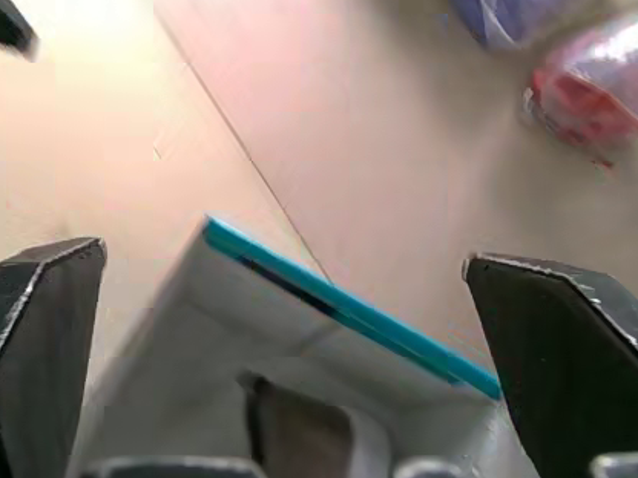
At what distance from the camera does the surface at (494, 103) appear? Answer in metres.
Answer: It's roughly 0.41 metres from the lens.
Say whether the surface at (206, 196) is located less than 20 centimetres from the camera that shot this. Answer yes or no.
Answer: no
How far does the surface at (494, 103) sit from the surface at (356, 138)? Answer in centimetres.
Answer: About 11 centimetres.
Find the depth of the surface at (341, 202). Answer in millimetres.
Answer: I'd say 339 millimetres.
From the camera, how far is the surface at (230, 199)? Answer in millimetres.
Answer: Maybe 318 millimetres.
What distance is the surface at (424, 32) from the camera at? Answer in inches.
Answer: Maybe 16 inches.
